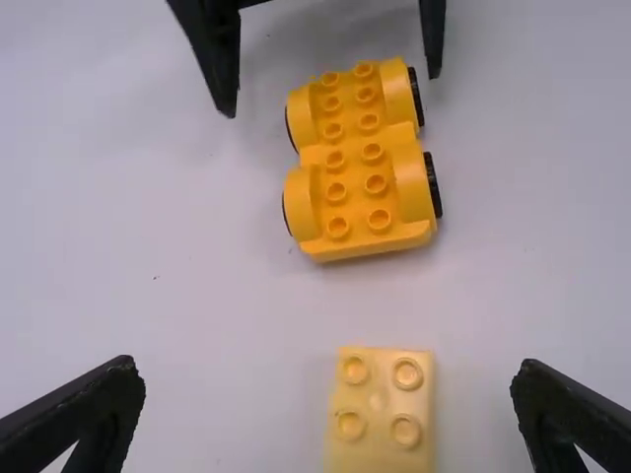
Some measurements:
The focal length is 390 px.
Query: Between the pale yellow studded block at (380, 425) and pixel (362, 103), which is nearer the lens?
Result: the pale yellow studded block at (380, 425)
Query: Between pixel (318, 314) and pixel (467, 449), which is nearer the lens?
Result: pixel (467, 449)
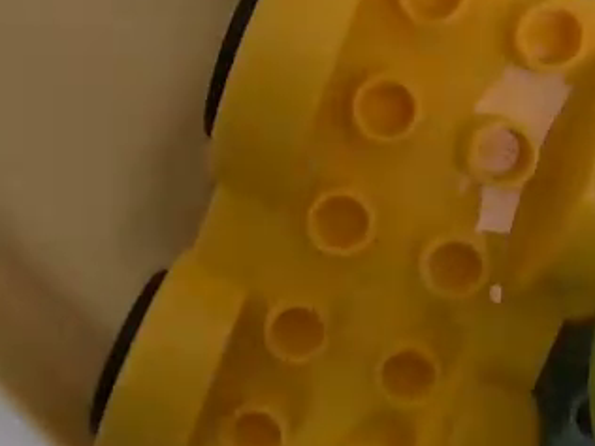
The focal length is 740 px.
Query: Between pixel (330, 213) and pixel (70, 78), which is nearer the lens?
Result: pixel (330, 213)
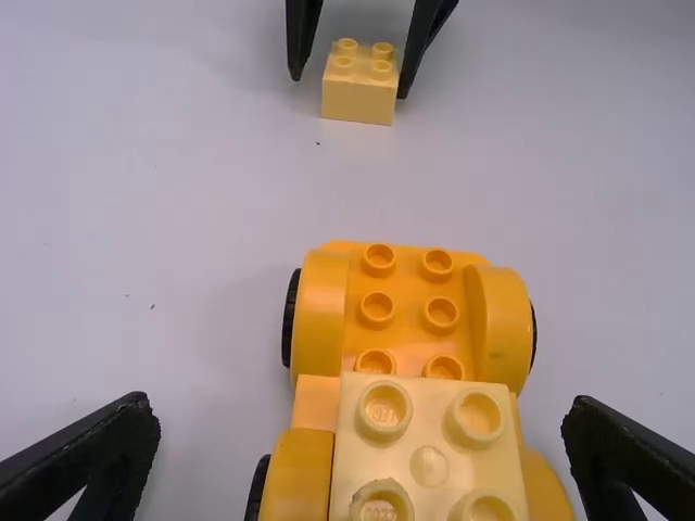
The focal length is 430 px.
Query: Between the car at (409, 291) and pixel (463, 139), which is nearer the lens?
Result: the car at (409, 291)
